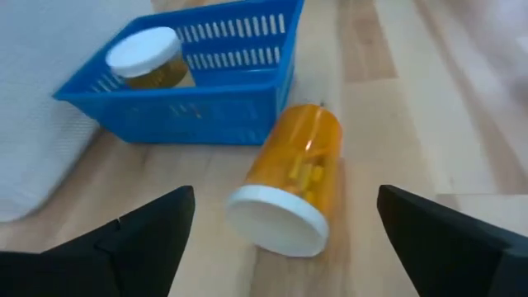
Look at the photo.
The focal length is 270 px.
Input: which direction in depth does the orange pill bottle seen at <279, 206> travel to get to the small blue basket seen at <237, 34>: farther from the camera or closer to it?
Output: farther
Input: Do your fingertips sit left of the small blue basket seen at <237, 34>? Write 1 for yes and 0 for no.
Output: 0
Input: Should the gripper move down or up in the image to line up with the small blue basket seen at <237, 34>?
Output: up
Input: The small blue basket seen at <237, 34> is the goal: which vertical direction on screen gets the orange pill bottle seen at <279, 206> there?
Output: up
